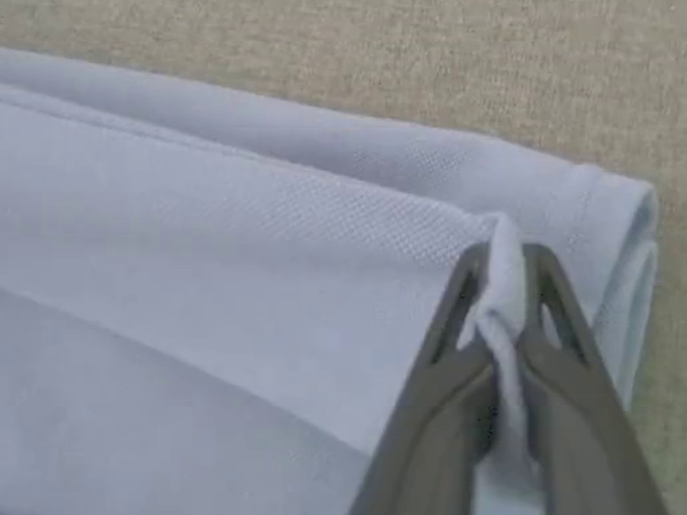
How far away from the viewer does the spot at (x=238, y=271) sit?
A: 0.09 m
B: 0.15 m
B
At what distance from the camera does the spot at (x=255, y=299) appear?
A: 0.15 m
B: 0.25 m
A
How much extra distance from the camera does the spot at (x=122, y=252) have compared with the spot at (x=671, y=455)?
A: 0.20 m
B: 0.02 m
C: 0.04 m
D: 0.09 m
C
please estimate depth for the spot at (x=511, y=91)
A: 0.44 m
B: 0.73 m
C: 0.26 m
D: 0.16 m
D
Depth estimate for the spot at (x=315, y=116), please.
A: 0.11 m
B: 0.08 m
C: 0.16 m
C
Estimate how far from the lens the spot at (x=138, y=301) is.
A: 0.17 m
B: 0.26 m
A
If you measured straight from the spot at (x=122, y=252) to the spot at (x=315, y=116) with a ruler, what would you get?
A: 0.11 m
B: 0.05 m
B
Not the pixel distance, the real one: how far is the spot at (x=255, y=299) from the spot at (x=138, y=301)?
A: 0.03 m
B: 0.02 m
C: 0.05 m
A
